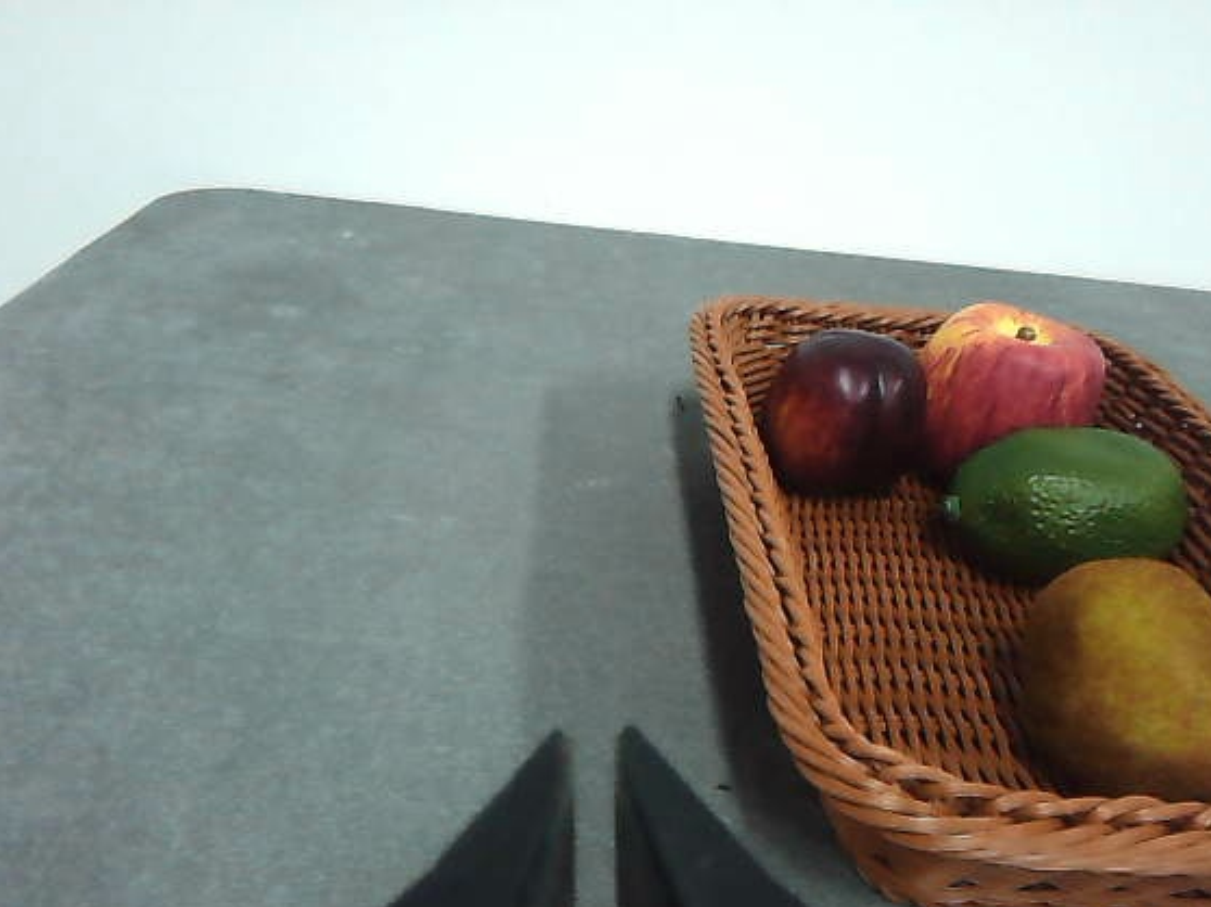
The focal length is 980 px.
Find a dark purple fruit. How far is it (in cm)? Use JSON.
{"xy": [845, 404], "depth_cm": 36.9}
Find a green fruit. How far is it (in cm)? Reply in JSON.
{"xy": [1068, 495], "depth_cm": 33.1}
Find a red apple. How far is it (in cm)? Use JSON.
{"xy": [1014, 376], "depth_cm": 37.1}
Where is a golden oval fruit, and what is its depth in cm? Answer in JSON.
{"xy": [1144, 680], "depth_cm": 25.4}
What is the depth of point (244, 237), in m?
0.621
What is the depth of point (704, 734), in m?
0.291
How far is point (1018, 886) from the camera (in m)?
0.233
